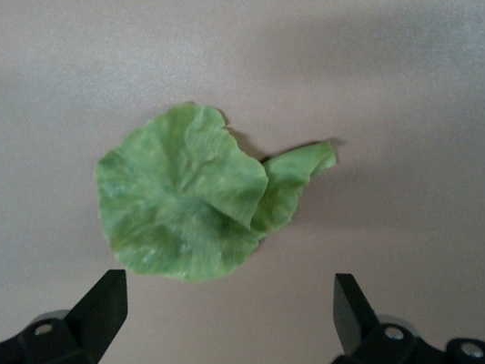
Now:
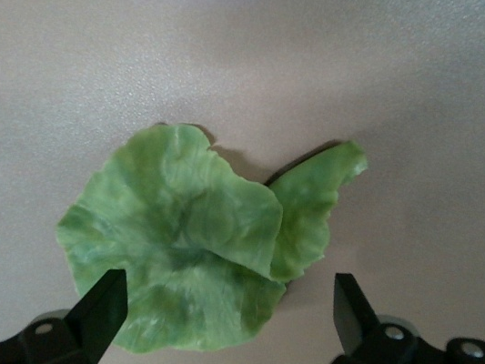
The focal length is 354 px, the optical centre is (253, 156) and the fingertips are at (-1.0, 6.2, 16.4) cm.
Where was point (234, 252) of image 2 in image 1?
[226, 206]
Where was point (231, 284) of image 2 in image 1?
[219, 231]
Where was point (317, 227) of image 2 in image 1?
[290, 198]
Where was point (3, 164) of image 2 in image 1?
[64, 109]
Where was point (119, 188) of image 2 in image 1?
[153, 143]
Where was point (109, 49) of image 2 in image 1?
[165, 40]
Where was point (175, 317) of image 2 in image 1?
[170, 250]
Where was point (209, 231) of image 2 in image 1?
[211, 188]
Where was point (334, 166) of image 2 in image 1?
[311, 158]
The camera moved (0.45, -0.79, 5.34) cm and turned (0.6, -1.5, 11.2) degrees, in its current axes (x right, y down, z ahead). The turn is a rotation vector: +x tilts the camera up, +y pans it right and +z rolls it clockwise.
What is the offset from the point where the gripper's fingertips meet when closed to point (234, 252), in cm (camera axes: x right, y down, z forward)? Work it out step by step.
Same point in image 1: (226, 206)
Lens distortion: small
Corrected for the turn = (226, 206) rotated by (-0.6, 1.5, -11.2) degrees = (246, 213)
Disparity in y = 213 − 252 = -39 px
Pixels from centre = 213 − 156 = 57 px
Depth = (focal length × move down − pixels from centre × move ahead) / disparity = (354 × (-0.79) − 57 × 5.34) / (-39) = (-279.66 − 304.38) / (-39) = -584.04 / (-39) = 15.0 cm
Right of the camera = (x − centre x) × depth / focal length = (234 − 253) × 15.0 / 354 = -0.8 cm
Down from the camera = (y − centre y) × depth / focal length = (252 − 156) × 15.0 / 354 = 4.1 cm
From the fingertips = (right, down, depth) − fingertips = (-0.8, 4.1, 15.0) − (-1.0, 6.2, 16.4) = (0.2, -2.1, -1.4) cm
Would the fingertips close on that exact spot? no
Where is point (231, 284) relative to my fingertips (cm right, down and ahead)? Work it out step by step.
Same point in image 1: (219, 231)
Lens distortion: small
Corrected for the turn = (219, 231) rotated by (-0.6, 1.5, -11.2) degrees = (244, 239)
Disparity in y = 239 − 284 = -45 px
Pixels from centre = 239 − 156 = 83 px
Depth = (focal length × move down − pixels from centre × move ahead) / disparity = (354 × (-0.79) − 83 × 5.34) / (-45) = (-279.66 − 443.22) / (-45) = -722.88 / (-45) = 16.1 cm
Right of the camera = (x − centre x) × depth / focal length = (231 − 253) × 16.1 / 354 = -1.0 cm
Down from the camera = (y − centre y) × depth / focal length = (284 − 156) × 16.1 / 354 = 5.8 cm
From the fingertips = (right, down, depth) − fingertips = (-1.0, 5.8, 16.1) − (-1.0, 6.2, 16.4) = (0.0, -0.4, -0.3) cm
Would the fingertips close on that exact spot? yes
